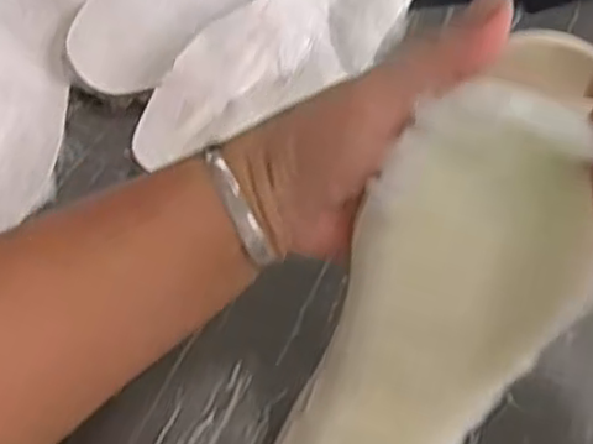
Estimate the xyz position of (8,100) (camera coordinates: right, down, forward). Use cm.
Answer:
(-16.9, -7.1, 47.6)

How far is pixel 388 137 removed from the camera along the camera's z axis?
283mm

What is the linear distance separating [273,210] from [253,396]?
164 mm

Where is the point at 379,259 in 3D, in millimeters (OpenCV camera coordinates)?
(31, 13, 318)

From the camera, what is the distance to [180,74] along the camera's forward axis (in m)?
0.49

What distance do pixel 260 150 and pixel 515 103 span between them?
9.9cm

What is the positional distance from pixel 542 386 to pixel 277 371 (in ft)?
0.46

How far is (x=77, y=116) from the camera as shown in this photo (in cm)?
49.9

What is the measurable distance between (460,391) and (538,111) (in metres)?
0.15

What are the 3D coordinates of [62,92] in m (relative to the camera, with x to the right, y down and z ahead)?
(-0.142, -0.078, 0.492)

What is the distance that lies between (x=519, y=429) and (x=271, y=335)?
0.448 feet

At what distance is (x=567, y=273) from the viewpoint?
0.32 metres

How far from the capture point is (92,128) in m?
0.50

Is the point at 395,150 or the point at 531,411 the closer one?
the point at 395,150

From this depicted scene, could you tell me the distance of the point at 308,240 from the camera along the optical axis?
329 mm

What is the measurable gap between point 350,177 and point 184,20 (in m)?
0.26

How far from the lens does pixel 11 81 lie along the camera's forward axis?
1.574ft

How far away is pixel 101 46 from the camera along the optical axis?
50.1cm

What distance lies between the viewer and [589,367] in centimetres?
46.5
